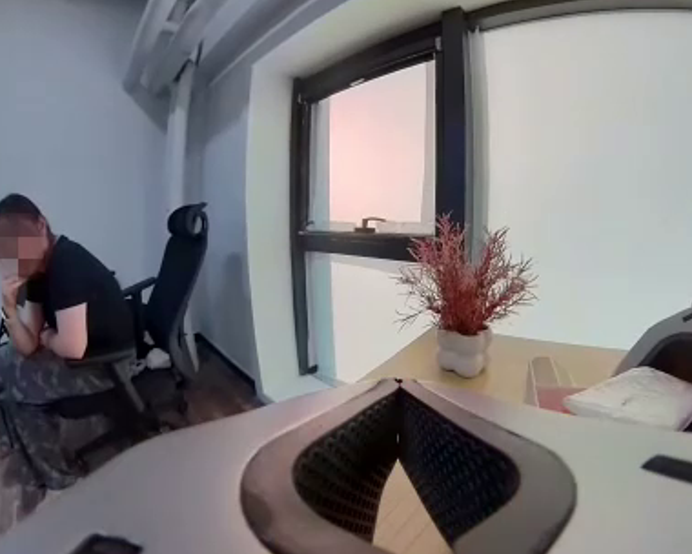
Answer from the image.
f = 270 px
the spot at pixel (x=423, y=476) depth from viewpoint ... 89 mm
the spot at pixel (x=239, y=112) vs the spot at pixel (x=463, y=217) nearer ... The spot at pixel (x=463, y=217)
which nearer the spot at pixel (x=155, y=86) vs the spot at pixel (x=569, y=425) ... The spot at pixel (x=569, y=425)
